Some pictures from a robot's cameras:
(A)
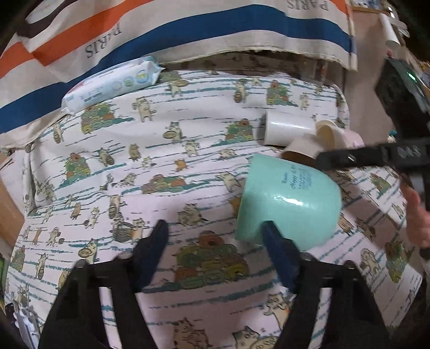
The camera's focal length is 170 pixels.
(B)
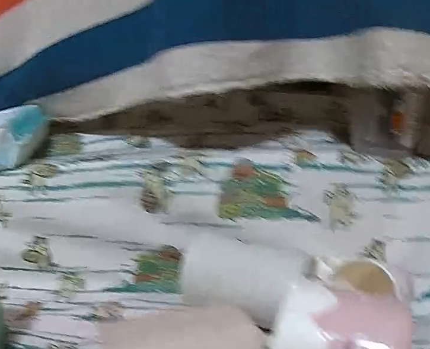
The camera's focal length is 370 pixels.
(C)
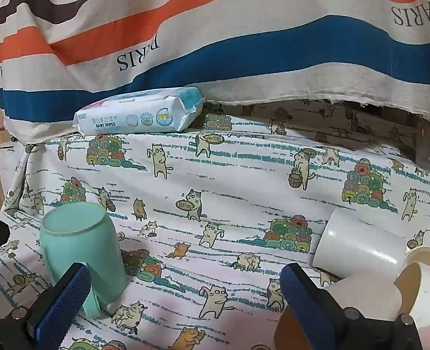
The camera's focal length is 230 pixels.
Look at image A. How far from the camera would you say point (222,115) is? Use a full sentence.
The distance between the camera and point (222,115) comes out to 33.1 cm.
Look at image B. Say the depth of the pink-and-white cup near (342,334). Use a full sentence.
The camera is separated from the pink-and-white cup near (342,334) by 20.1 cm.
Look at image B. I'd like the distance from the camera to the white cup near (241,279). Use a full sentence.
From the lens, the white cup near (241,279) is about 30.5 cm away.
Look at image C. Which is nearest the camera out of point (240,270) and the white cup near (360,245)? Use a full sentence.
Looking at point (240,270) and the white cup near (360,245), what sits nearer the lens is the white cup near (360,245).
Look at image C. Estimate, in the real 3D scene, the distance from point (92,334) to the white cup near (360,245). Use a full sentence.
Between point (92,334) and the white cup near (360,245), the distance is 29.1 cm.
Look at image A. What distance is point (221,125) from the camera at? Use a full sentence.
The scene depth at point (221,125) is 34.9 cm.
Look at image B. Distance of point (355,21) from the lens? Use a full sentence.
The estimated depth of point (355,21) from the camera is 32.7 cm.
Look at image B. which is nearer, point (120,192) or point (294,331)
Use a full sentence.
Of the two, point (120,192) and point (294,331), the one nearest the camera is point (294,331).
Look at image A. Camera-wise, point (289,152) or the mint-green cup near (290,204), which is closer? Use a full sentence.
Between point (289,152) and the mint-green cup near (290,204), the lens is nearest to the mint-green cup near (290,204).
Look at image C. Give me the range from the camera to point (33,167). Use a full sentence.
Point (33,167) has a depth from the camera of 35.8 cm.
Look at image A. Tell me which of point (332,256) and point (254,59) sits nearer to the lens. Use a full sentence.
Measured from the camera, the closer of point (332,256) and point (254,59) is point (332,256).
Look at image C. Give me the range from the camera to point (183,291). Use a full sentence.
The depth of point (183,291) is 21.9 cm.
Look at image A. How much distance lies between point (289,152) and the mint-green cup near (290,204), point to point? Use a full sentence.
The segment joining point (289,152) and the mint-green cup near (290,204) has a length of 12.0 cm.
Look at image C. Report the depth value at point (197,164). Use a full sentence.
Measured from the camera, point (197,164) is 30.8 cm away.
